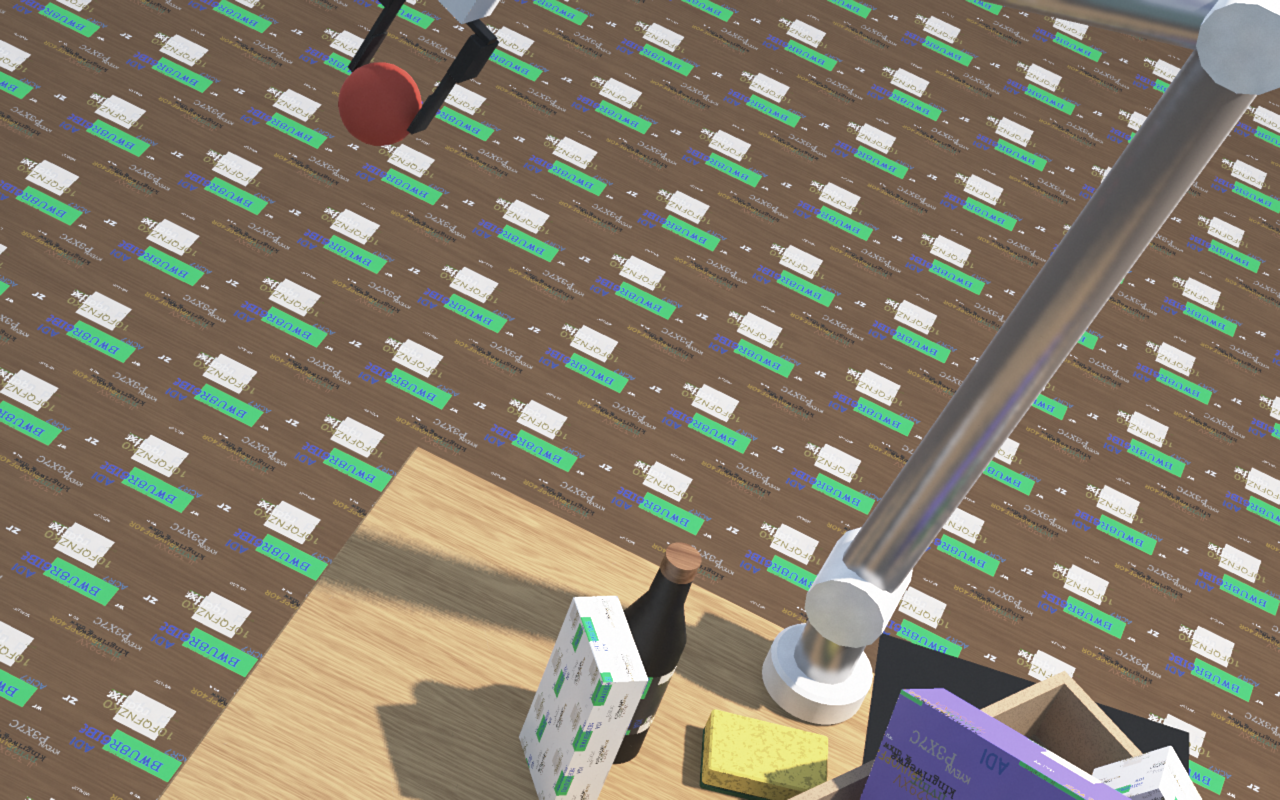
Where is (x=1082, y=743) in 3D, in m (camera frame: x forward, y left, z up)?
(2.530, -0.395, -0.307)

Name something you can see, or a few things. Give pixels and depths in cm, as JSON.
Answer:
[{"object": "sponge", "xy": [760, 758], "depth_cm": 242.5}]

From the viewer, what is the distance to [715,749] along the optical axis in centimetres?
241.8

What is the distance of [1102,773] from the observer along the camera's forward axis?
2409 mm

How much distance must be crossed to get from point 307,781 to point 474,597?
0.271 m

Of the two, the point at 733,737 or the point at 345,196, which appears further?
the point at 345,196

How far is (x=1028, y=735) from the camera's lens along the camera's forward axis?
256.6cm

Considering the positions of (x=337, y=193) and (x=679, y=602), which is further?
(x=337, y=193)

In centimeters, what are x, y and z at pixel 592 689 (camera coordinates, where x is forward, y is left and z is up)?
(225.1, 3.8, -23.0)

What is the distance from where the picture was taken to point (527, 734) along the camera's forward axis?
7.827ft

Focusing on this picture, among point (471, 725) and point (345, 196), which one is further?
point (345, 196)

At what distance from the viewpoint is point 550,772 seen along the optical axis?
2337mm

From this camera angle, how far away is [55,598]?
140.24 inches

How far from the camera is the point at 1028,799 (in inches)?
88.45

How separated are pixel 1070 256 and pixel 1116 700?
191.0 cm

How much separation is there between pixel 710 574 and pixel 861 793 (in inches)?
59.98

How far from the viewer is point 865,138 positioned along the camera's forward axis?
4.775 m

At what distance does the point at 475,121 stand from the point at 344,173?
282mm
